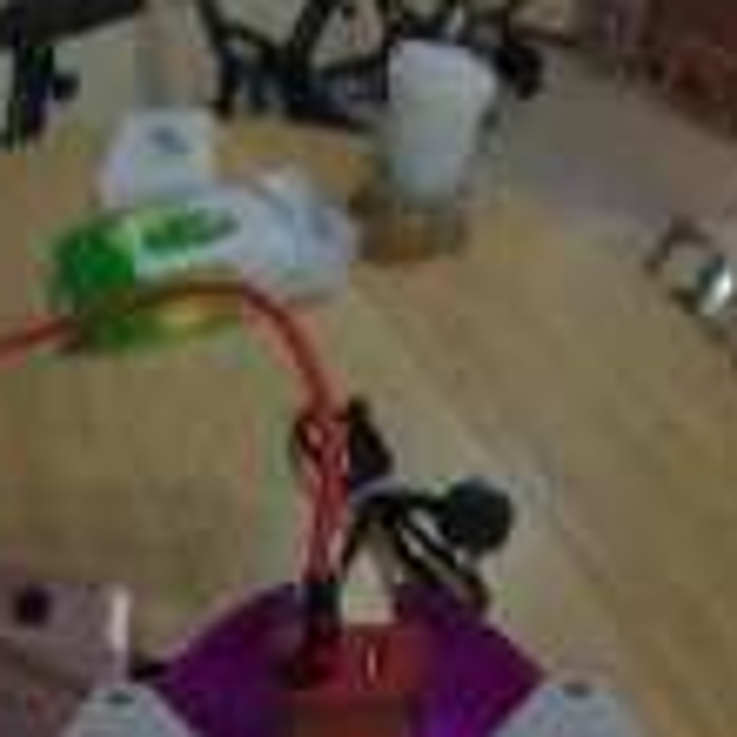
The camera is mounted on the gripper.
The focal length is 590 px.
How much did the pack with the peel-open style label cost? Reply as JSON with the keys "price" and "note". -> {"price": null, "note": "The photo doesn't show what the pack cost."}
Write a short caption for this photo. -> Assorted items on a tabletop
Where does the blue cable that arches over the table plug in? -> The cable arching over the table is red, not blue, and it goes into the red block between the purple gripper fingers.
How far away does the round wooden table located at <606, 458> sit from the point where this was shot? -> 343 millimetres
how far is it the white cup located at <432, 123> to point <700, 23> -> 7208 millimetres
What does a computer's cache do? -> It keeps recently or often used data close at hand so it can be reached faster.
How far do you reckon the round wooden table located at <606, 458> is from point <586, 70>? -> 6202 millimetres
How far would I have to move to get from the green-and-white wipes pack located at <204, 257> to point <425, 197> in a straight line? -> 200 millimetres
